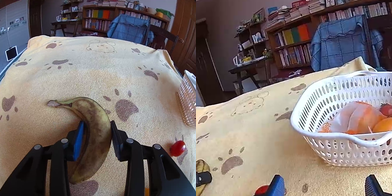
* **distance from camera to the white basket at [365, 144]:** 12.0 cm
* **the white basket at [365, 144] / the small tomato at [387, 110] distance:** 14.2 cm
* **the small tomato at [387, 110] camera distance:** 23.3 cm
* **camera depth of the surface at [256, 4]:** 255.2 cm
